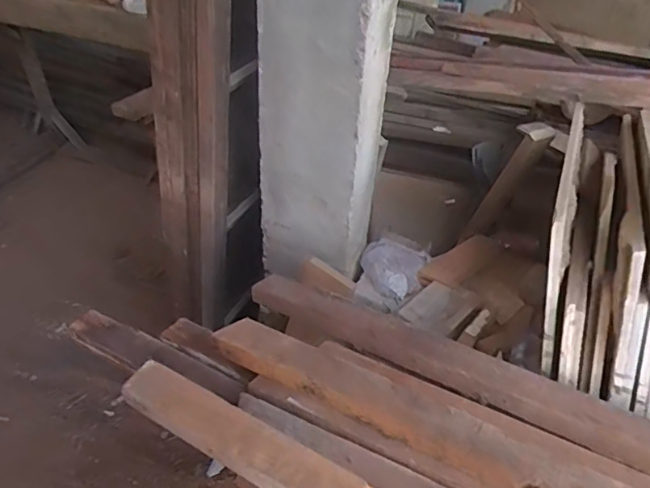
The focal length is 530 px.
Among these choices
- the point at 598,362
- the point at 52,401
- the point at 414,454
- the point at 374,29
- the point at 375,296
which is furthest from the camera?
the point at 52,401

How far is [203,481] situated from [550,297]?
1.126 meters

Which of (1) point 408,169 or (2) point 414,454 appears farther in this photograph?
(1) point 408,169

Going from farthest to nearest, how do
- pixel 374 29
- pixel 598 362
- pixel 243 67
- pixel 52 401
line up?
1. pixel 52 401
2. pixel 243 67
3. pixel 374 29
4. pixel 598 362

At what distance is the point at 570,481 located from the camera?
620 millimetres

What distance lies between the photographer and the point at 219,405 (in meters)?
0.692

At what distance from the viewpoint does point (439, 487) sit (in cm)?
64.9

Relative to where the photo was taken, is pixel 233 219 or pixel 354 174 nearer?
pixel 354 174

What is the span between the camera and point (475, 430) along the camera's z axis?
0.665m

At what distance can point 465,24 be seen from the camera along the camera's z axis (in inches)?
97.68

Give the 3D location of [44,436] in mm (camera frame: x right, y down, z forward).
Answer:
(-803, 550, 1488)

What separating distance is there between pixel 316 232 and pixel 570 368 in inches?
21.25

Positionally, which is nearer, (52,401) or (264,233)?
(264,233)

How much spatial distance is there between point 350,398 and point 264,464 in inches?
5.63

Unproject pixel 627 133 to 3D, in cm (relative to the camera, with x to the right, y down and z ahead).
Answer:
(59.0, -21.5, 103.7)

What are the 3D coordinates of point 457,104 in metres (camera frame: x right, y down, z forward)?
(0.562, -0.593, 2.248)

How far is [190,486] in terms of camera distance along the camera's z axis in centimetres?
144.9

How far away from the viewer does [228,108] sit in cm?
102.4

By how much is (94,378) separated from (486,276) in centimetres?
131.4

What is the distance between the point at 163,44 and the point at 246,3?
0.168 m

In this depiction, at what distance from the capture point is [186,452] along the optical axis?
1.508 meters

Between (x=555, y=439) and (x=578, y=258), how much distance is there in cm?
28.4

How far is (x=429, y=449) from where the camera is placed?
0.662m
